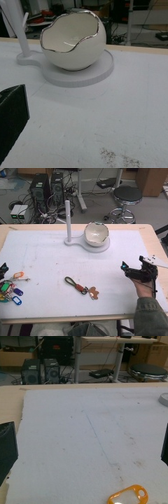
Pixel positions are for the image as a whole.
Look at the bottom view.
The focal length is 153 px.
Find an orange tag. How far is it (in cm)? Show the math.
Location: (129, 495)
Endpoints: (112, 494), (148, 494)
Size in the image = 148 - 112 = 36 px
True size ~ 4.0 cm
Distance = focal length * true size / size in the image = 153 * 4.0 / 36 = 17.0 cm
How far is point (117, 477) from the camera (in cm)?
20.2
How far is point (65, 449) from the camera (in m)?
0.238
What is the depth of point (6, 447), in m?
0.079
